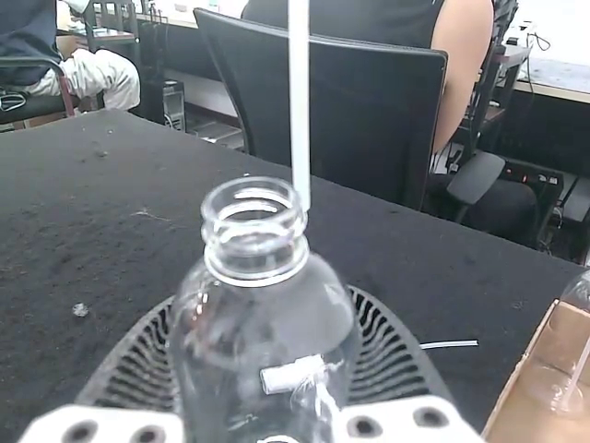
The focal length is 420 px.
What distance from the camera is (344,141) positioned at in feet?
2.582

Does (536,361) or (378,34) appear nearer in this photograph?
(536,361)

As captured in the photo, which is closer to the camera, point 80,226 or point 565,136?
point 80,226

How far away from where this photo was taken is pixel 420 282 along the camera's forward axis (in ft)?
1.310

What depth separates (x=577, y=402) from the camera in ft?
0.958

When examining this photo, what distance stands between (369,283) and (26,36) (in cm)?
167.3

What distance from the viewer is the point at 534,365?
0.319m

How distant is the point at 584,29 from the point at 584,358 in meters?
1.598

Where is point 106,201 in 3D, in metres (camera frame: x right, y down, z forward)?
(-0.218, -0.019, 0.501)

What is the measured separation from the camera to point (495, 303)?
0.382 m

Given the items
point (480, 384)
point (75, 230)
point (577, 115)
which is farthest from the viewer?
point (577, 115)

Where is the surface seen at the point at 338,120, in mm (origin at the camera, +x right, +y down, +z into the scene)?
(91, -177, 763)

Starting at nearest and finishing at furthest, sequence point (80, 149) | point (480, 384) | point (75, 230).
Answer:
point (480, 384) → point (75, 230) → point (80, 149)

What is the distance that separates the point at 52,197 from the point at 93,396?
0.494 meters

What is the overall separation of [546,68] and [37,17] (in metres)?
1.799

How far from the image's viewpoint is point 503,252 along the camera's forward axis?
44.9 centimetres

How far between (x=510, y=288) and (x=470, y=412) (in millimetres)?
156

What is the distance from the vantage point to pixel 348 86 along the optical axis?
2.328 ft

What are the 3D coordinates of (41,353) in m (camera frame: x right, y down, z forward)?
(-0.188, 0.102, 0.318)

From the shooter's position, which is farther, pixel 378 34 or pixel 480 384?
pixel 378 34

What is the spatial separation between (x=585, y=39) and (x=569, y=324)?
1.593 m

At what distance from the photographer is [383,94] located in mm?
691

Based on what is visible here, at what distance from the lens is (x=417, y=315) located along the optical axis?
0.363 m
